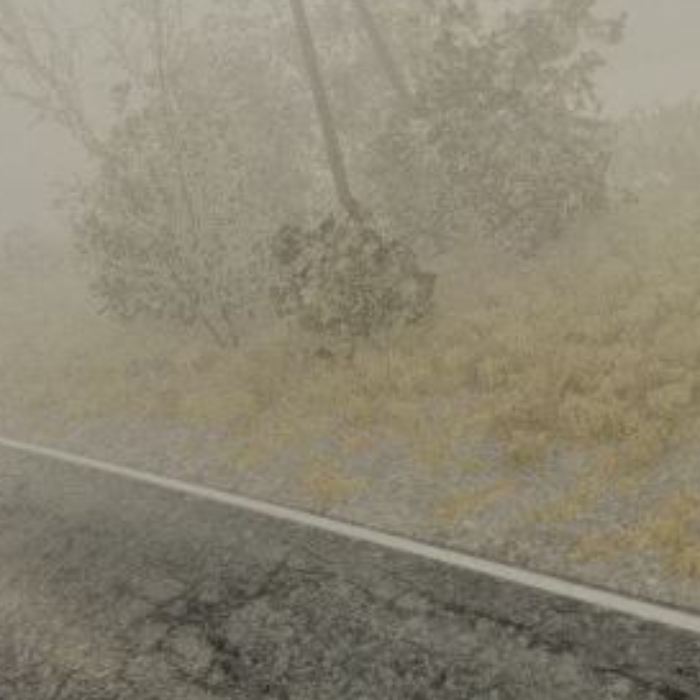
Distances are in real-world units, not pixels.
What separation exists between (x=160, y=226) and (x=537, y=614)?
13.2 meters

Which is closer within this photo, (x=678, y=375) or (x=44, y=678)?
(x=44, y=678)

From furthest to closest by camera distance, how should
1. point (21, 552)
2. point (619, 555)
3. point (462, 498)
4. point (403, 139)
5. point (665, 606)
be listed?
point (403, 139)
point (21, 552)
point (462, 498)
point (619, 555)
point (665, 606)

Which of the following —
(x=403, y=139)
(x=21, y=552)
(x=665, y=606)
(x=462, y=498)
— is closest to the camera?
(x=665, y=606)

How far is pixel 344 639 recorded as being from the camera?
23.0 ft

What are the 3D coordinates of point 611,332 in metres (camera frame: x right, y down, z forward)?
(3.84, -0.29, 11.87)

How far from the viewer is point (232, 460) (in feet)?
38.2

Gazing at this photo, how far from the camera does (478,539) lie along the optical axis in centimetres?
809

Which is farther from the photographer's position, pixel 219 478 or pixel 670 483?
pixel 219 478

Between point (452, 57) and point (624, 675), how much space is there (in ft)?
38.9

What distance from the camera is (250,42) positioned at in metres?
20.9

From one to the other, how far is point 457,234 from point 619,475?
10.1m

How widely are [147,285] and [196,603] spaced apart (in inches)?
480

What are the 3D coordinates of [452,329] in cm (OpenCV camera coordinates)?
(168, -36, 1326)

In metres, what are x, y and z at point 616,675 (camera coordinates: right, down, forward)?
(1.87, 2.26, 5.78)

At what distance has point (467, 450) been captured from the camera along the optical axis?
996 cm

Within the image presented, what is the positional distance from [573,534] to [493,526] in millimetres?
829

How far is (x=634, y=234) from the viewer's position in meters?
15.2

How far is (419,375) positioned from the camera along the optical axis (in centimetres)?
1209

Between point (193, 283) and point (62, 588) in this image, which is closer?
point (62, 588)

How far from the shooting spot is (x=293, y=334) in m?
16.3
